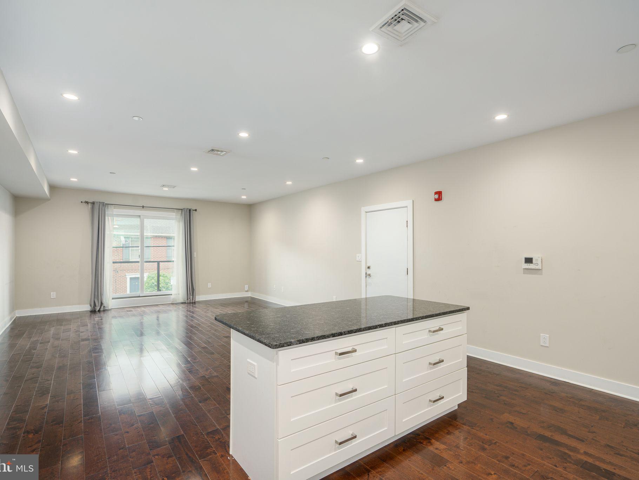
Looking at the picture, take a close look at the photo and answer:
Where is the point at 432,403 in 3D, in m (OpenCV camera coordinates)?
(0.83, 1.20, 2.42)

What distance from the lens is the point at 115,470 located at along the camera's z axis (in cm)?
195

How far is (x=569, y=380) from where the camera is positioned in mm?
3298

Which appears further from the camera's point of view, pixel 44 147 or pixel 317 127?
pixel 44 147

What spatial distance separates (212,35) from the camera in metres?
1.98

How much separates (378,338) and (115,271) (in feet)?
25.0

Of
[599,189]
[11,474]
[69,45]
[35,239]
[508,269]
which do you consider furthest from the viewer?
[35,239]

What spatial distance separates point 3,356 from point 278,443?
14.4 feet

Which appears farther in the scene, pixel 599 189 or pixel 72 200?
pixel 72 200

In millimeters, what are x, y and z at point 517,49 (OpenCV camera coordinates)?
(1274, -1221, 2111)

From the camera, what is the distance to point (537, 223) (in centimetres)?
356

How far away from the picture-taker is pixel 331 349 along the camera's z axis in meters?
1.84

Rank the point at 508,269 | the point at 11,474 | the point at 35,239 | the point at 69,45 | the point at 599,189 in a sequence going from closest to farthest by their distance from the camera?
the point at 11,474 → the point at 69,45 → the point at 599,189 → the point at 508,269 → the point at 35,239

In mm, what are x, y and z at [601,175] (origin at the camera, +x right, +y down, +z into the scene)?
(2685, -613, 3128)

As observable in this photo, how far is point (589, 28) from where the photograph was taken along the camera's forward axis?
1902mm

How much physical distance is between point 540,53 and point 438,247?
270 cm

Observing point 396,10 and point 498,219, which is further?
point 498,219

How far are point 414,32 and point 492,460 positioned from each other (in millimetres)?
2642

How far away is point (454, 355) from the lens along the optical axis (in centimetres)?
259

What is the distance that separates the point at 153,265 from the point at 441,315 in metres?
7.60

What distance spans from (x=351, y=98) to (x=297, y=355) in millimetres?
2146

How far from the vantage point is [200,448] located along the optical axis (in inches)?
85.9

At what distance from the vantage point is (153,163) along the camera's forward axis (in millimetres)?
4934
